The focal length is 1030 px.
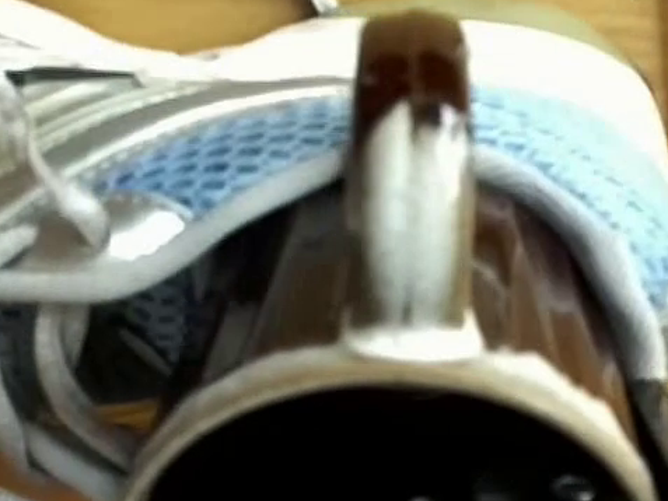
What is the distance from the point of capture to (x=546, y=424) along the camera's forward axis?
0.127m

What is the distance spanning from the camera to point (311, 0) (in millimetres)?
243

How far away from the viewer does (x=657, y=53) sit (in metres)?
0.249

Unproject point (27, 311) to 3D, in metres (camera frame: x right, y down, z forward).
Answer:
(-0.050, 0.010, 0.172)

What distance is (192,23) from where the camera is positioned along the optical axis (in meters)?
0.247

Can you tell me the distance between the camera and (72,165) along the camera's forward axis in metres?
0.170

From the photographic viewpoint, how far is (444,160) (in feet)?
0.374

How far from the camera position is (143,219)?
160mm

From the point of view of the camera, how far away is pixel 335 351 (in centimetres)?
11.6

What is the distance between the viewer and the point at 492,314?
12.4cm
